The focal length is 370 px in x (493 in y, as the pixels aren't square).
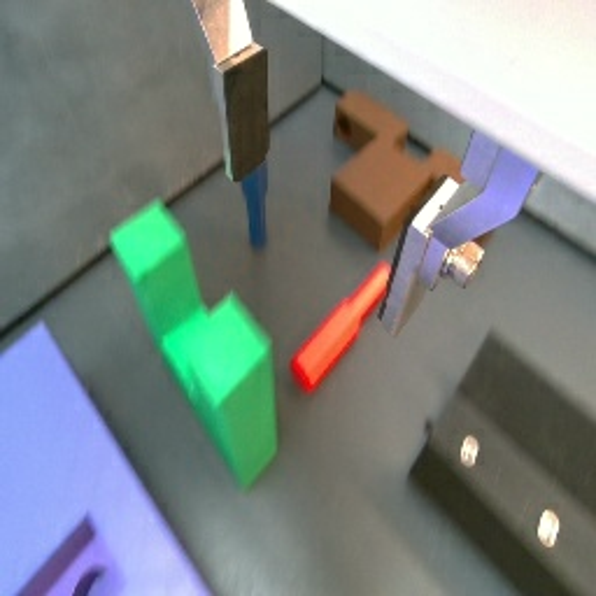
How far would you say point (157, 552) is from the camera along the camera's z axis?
16.6 centimetres

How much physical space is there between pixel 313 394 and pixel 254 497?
0.07m

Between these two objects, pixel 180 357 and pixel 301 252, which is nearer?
pixel 180 357

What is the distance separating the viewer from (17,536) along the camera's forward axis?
170 mm

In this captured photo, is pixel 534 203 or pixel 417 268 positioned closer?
pixel 417 268

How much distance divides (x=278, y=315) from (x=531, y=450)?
18.6 cm

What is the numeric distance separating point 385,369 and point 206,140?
241mm

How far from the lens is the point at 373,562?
21.2cm

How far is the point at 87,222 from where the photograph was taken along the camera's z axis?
30.8cm

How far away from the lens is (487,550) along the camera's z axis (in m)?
0.20

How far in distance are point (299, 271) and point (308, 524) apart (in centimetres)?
15.3

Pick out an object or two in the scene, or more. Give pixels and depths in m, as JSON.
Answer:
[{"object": "board", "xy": [71, 501], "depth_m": 0.176}]

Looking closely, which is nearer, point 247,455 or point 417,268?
point 417,268

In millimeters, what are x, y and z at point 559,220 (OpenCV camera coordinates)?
(242, -55, 325)

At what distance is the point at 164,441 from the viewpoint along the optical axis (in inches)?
9.67

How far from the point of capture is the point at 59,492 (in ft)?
0.58

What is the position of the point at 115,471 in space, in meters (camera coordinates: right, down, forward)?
(-0.089, 0.065, 0.183)

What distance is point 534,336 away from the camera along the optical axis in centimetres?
28.3
